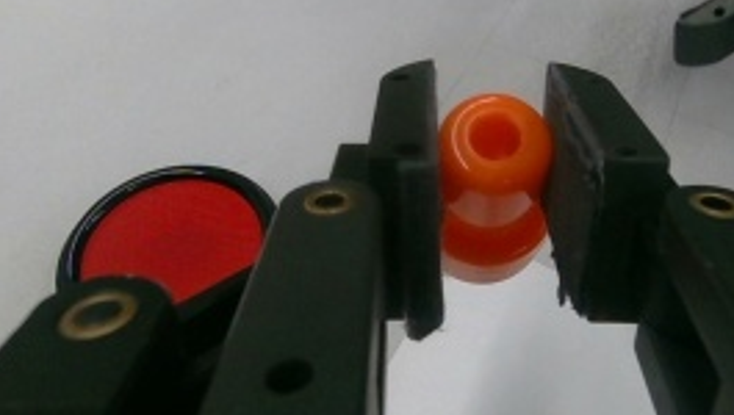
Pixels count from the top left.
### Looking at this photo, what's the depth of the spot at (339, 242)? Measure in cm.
It's 7.0 cm away.

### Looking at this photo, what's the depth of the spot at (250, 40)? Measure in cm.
It's 27.7 cm away.

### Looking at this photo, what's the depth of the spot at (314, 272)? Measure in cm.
It's 6.6 cm away.

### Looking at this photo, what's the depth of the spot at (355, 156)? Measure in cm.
It's 9.4 cm away.

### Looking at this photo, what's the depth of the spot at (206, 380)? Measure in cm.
It's 6.9 cm away.

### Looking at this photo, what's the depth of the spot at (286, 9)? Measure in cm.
It's 29.0 cm away.

